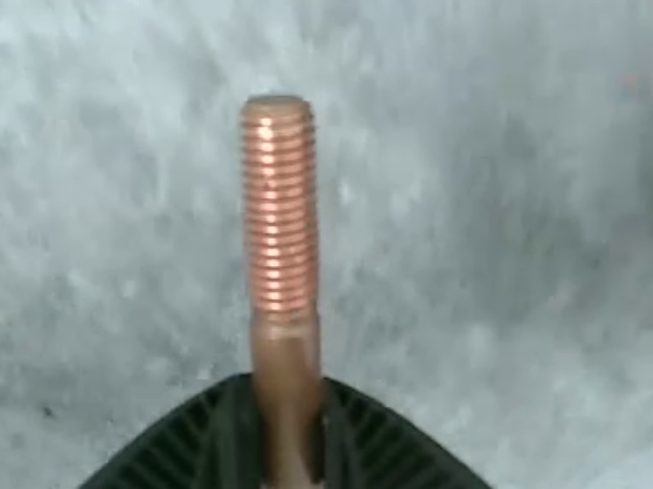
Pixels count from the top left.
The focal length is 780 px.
In camera coordinates, the copper bolt near [281, 249] has a depth of 114 millimetres.
From the viewpoint of this photo, pixel [23, 362] is 197 millimetres away.
Pixel [141, 112] and pixel [598, 298] sit about 118 millimetres from each other.
Straight-line distance, pixel [244, 343] to the copper bolt near [281, 249]: 88 millimetres.
The distance between the camera and pixel [141, 112] comes out to 172 millimetres.
Pixel [613, 54] lies at a distance from pixel [23, 362] of about 157 millimetres.
